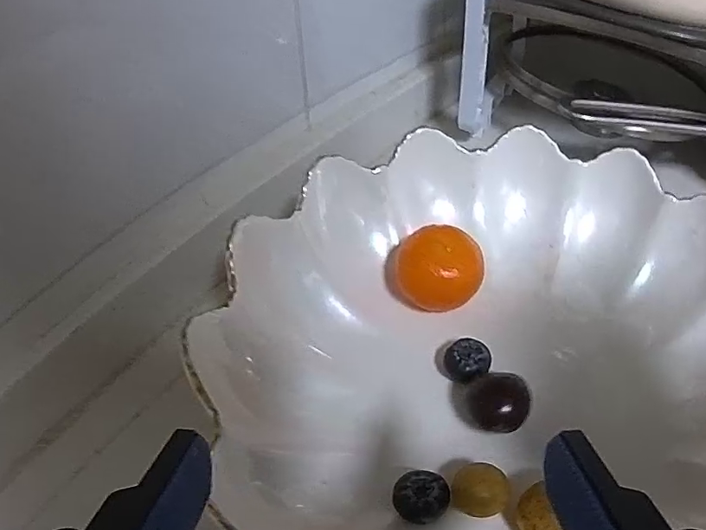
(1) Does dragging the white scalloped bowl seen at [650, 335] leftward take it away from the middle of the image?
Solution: no
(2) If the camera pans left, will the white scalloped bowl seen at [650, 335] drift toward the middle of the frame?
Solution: no
